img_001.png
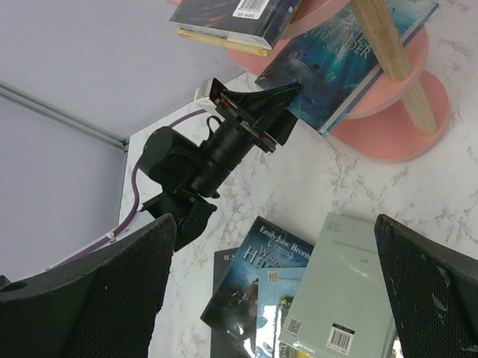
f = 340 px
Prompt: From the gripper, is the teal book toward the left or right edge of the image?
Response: right

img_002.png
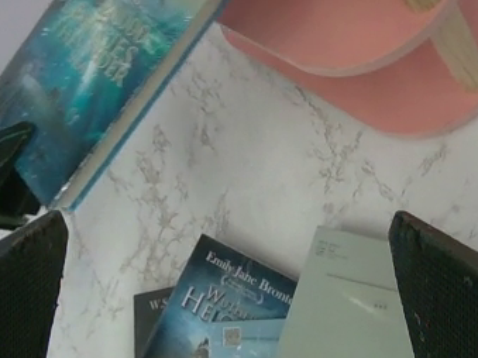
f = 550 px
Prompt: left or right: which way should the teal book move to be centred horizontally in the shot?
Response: right

